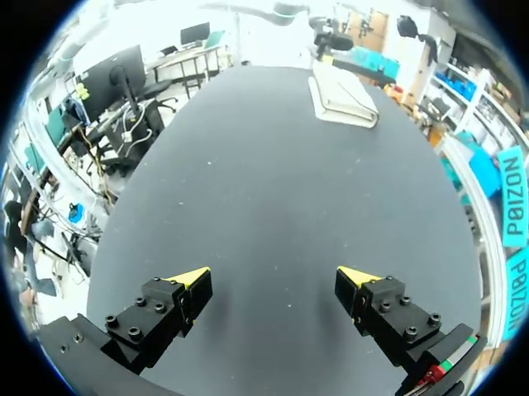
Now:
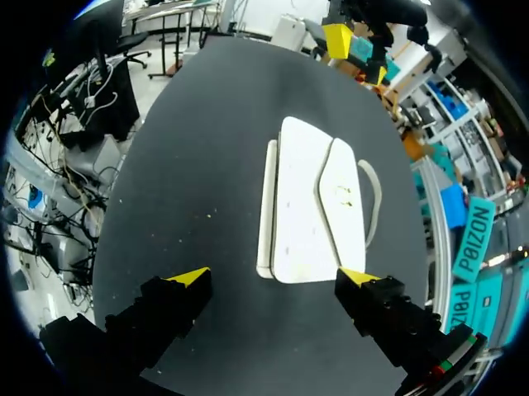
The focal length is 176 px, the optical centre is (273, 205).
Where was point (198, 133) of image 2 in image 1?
[209, 121]
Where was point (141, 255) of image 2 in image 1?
[150, 193]
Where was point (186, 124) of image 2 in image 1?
[200, 118]
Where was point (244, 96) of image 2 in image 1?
[245, 98]
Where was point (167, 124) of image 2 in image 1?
[186, 120]
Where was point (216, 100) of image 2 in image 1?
[223, 103]
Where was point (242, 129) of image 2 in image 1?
[242, 114]
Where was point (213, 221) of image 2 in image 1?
[212, 166]
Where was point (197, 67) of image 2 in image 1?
[210, 88]
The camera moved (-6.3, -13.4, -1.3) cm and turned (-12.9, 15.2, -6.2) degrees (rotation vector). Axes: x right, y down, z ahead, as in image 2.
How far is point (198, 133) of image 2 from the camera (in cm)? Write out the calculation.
Match in image 1: (209, 121)
Lens distortion: too large to triangulate
Depth by eye ~ 22.6 cm
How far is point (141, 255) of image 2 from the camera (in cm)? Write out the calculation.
Match in image 1: (150, 193)
Lens distortion: too large to triangulate
Depth by eye ~ 15.4 cm
